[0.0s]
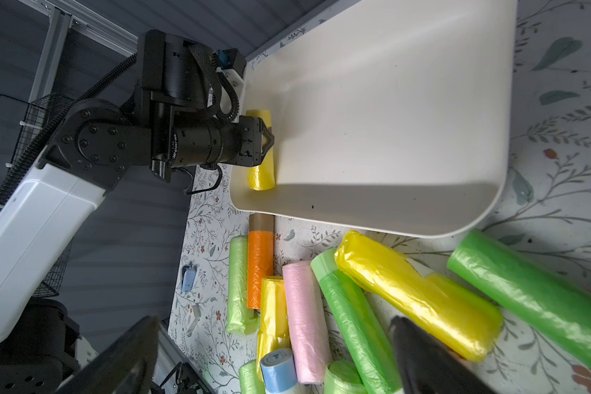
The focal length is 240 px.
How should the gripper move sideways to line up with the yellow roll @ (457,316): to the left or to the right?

right

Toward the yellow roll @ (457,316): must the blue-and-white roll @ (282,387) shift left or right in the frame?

right

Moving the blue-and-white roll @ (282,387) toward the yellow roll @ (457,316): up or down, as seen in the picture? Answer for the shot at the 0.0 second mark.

up

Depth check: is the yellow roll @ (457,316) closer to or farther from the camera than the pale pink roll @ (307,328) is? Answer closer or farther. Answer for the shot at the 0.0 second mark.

closer

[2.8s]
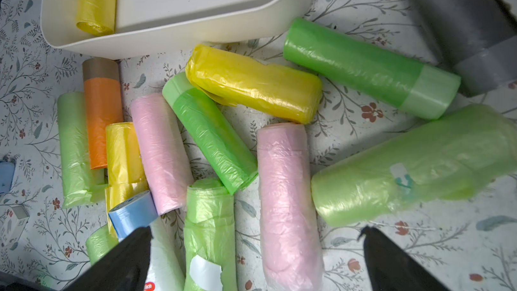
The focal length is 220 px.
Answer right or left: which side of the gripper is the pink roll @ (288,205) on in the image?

right

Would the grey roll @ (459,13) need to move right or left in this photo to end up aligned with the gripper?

left

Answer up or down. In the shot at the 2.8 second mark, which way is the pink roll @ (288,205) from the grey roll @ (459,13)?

down

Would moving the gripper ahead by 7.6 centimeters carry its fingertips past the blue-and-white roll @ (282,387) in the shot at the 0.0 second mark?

no

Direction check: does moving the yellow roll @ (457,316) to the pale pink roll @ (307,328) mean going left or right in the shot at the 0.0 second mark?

left

